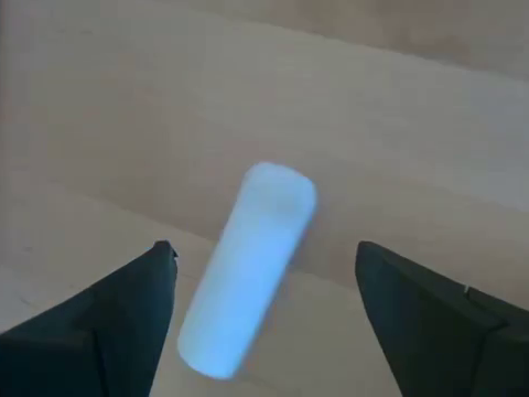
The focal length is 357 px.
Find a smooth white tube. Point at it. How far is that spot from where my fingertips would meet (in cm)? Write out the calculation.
Where the fingertips would meet: at (274, 257), depth ≈ 10.9 cm
Smooth white tube: at (247, 270), depth ≈ 12.8 cm
Ahead = object depth - fingertip depth = 12.8 - 10.9 = 1.9 cm
Right of the fingertips ≈ -0.8 cm
Down from the fingertips ≈ 0.8 cm
Straight-line distance = √(ahead² + right² + down²) = √(1.9² + (-0.8)² + 0.8²) = 2.2 cm
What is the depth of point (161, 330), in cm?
8.7
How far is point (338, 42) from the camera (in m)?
0.138
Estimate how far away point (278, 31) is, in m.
0.144
